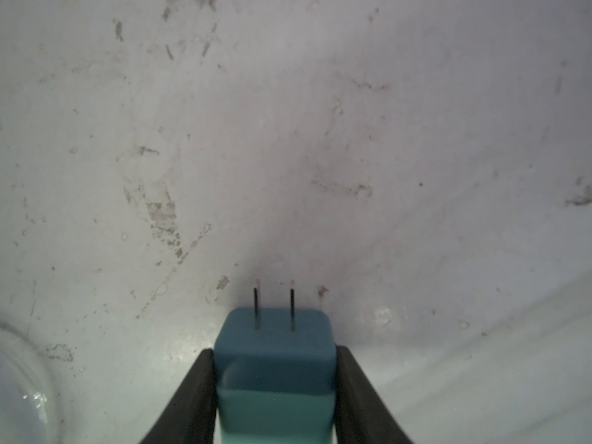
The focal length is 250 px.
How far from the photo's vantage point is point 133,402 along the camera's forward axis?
0.115m

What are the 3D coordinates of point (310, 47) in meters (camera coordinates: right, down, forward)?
(0.005, -0.058, 0.090)

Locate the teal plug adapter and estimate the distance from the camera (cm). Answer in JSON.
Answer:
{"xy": [275, 364], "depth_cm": 8.1}

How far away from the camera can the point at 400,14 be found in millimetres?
88

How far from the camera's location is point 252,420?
83mm

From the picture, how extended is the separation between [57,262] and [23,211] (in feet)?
0.084

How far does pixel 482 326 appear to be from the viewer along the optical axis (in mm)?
105

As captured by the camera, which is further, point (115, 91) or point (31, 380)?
point (31, 380)

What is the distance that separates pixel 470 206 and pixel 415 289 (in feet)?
0.113

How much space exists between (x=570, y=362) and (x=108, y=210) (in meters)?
0.191

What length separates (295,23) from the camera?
0.089m

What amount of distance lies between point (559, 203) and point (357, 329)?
0.269 ft

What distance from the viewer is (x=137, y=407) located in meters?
0.116

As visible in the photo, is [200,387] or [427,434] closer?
[200,387]

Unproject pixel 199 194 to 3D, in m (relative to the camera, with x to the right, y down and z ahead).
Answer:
(-0.040, -0.010, 0.099)

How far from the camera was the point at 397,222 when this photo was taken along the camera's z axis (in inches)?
3.92

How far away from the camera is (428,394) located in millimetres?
110

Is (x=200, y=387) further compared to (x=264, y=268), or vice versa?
(x=264, y=268)
